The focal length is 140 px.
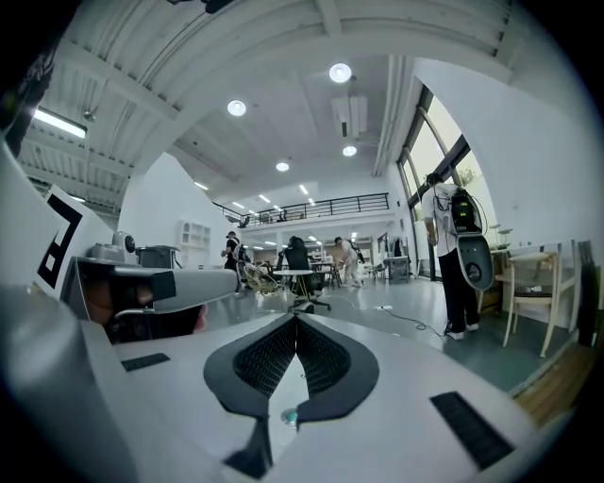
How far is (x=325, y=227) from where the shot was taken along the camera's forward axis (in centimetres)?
604.5

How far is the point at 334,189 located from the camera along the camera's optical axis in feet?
20.730

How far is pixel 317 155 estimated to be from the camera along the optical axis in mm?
5599

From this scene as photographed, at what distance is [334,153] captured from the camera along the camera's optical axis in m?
5.380

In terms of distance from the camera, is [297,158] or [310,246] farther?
[310,246]

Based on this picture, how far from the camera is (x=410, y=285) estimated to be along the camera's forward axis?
120.38 inches

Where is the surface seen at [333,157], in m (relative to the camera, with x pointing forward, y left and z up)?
(5.607, -1.466, 3.761)

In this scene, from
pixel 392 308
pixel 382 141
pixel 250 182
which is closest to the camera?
pixel 392 308

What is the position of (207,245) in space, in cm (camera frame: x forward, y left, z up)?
(375.9, 272.0, -8.1)

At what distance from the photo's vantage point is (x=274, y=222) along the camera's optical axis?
6.995 m

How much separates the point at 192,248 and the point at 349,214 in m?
5.629

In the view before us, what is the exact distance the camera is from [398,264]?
3.863 meters

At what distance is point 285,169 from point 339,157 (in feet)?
7.868

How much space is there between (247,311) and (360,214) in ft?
17.406

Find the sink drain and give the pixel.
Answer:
[286, 415]

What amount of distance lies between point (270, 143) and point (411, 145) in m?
5.083

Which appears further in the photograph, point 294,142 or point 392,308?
point 294,142

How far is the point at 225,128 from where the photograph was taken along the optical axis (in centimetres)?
405.0
